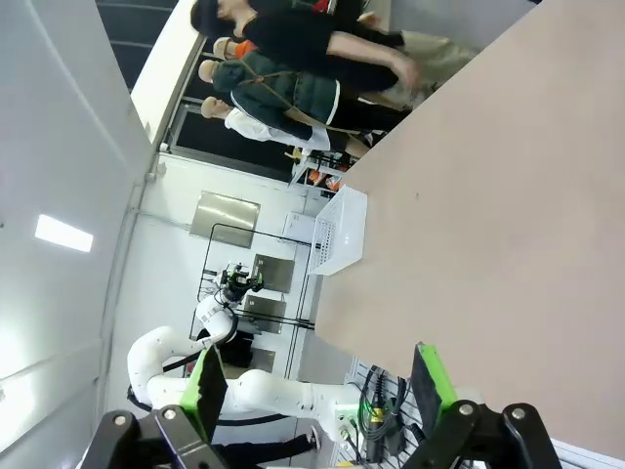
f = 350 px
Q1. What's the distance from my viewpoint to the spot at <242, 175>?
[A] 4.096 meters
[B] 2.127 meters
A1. A

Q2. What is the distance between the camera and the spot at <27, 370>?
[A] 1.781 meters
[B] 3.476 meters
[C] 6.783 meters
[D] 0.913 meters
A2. A

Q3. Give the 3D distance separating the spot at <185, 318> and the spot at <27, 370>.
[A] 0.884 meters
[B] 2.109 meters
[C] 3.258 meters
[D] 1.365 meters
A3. B

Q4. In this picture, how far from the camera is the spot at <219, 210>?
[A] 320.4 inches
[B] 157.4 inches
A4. B

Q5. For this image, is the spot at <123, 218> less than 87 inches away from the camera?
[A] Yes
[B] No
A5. B

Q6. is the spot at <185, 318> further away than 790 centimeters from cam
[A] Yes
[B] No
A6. B

